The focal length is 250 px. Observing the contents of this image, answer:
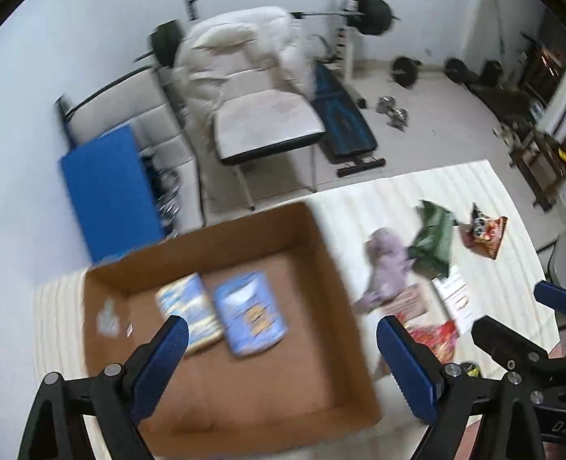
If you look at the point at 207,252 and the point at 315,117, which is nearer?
the point at 207,252

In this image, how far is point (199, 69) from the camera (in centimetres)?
83.3

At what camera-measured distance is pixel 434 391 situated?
56mm

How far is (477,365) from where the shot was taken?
10.25 inches

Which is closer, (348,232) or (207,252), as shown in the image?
(207,252)

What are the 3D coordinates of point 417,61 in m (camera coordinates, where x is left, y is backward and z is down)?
(-1.237, -1.639, -1.586)

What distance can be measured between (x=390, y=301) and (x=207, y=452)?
31.2 centimetres

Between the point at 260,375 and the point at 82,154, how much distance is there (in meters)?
0.832

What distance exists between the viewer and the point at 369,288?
333 millimetres

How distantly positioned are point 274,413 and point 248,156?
0.827 meters

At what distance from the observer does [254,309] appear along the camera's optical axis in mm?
301

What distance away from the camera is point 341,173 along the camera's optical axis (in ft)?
4.215

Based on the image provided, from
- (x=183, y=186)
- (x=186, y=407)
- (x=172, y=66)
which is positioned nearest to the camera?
(x=186, y=407)

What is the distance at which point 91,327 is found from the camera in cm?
24.3

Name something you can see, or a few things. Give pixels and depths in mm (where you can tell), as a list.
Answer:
- bulky white quilt (239, 48): 828 mm
- blue panel (111, 198): 650 mm
- loaded barbell (373, 13)
- white padded chair (267, 121): 946 mm

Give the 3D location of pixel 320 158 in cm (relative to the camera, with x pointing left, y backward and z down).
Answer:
(-21.3, -135.8, -41.0)

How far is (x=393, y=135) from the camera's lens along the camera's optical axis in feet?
4.658

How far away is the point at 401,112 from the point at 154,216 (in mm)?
1577
